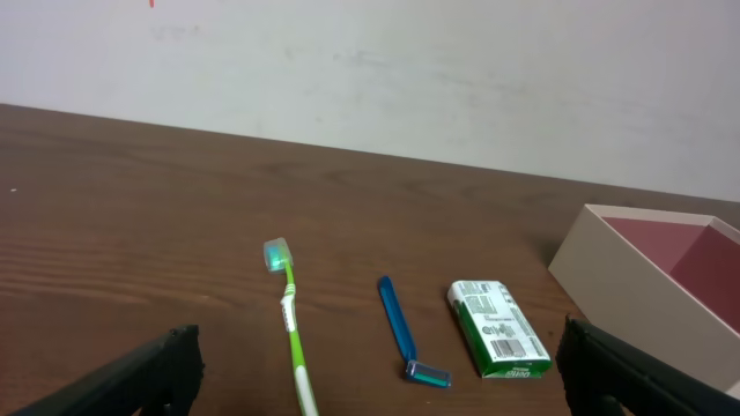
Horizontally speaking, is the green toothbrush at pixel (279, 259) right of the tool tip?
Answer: Nope
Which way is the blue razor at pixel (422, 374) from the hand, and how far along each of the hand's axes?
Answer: Right: 0.037 m / down: 0.156 m / forward: 0.121 m
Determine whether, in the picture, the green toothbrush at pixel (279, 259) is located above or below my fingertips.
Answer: Above
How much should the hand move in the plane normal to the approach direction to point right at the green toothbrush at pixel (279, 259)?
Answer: Left: 0.086 m / down: 0.121 m
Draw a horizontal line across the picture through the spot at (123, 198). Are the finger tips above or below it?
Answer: Below
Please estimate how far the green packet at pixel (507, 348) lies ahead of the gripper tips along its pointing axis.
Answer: About 0.141 m
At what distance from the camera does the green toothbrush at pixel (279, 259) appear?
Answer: About 0.345 m
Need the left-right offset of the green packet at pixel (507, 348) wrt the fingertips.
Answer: Right: 0.104 m
